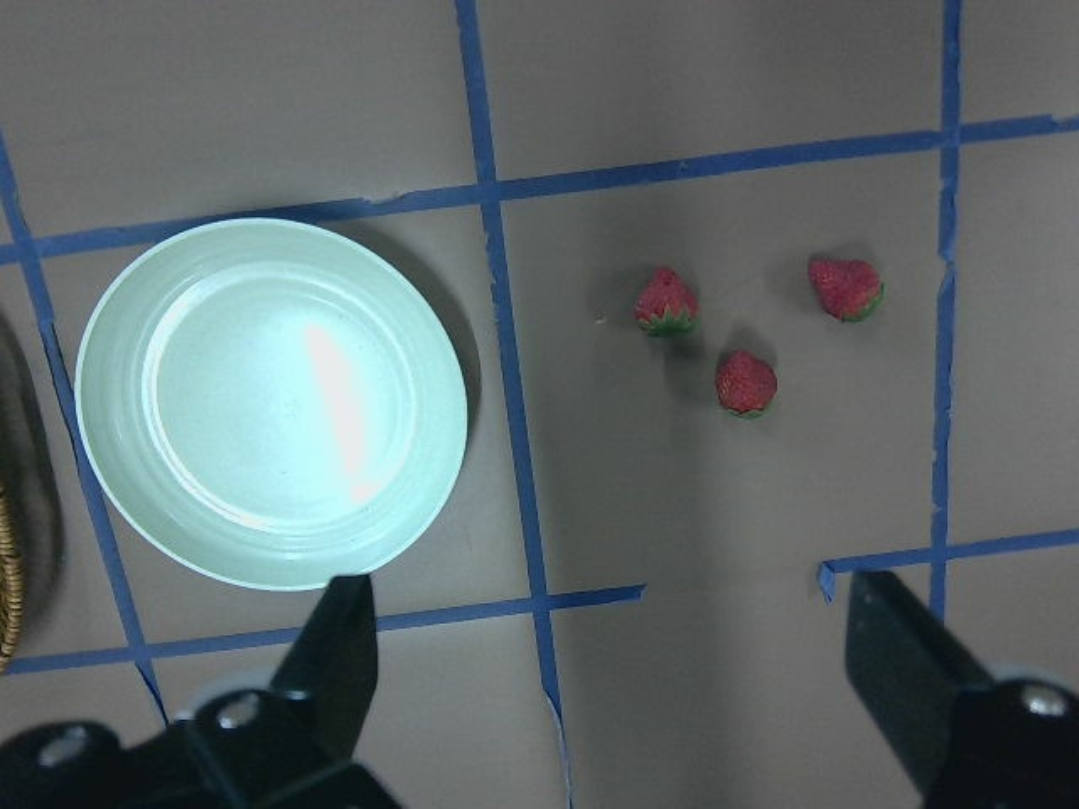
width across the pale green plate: 19.7 cm.
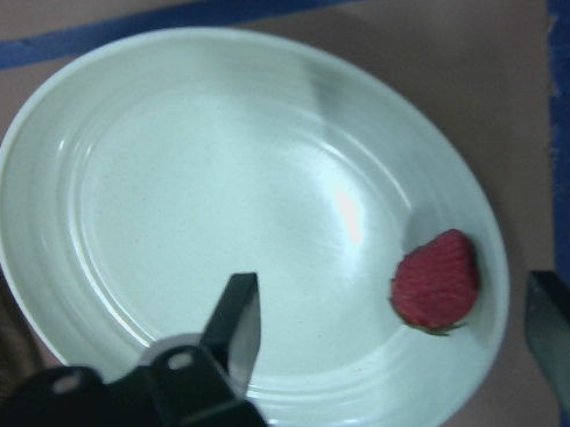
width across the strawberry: 3.4 cm.
